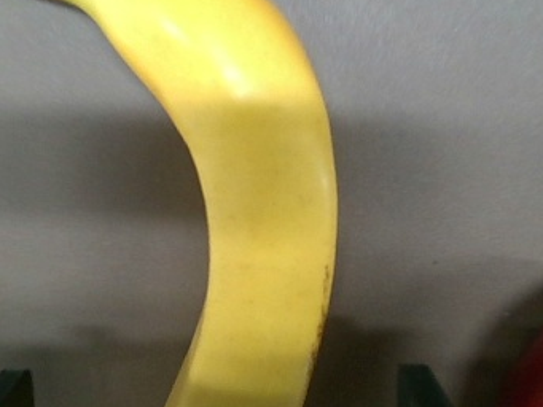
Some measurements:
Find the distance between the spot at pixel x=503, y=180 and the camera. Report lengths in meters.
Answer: I'd say 0.184 m.
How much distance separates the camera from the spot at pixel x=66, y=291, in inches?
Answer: Estimated at 7.3 in.
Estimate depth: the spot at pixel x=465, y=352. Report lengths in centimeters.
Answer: Estimated at 19.6 cm.
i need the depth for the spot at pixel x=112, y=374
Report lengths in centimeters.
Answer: It's about 19.2 cm away.
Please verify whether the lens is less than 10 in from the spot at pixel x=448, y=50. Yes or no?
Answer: yes
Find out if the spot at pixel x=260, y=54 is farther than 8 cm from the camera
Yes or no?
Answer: yes
